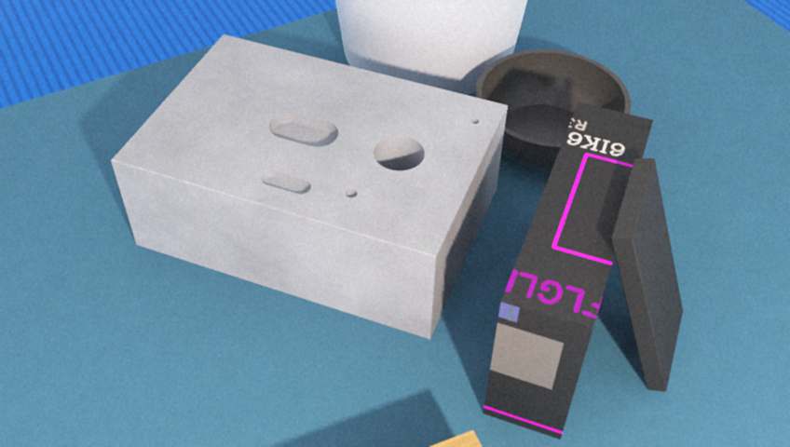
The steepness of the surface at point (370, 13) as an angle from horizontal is 84 deg.
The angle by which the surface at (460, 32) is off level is 84 deg.
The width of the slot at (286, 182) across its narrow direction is 0.01 metres.
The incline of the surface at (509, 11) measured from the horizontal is 84 deg.
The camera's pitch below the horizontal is 47 deg.
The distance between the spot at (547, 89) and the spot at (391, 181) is 0.18 metres.
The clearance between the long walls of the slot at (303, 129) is 0.02 metres.
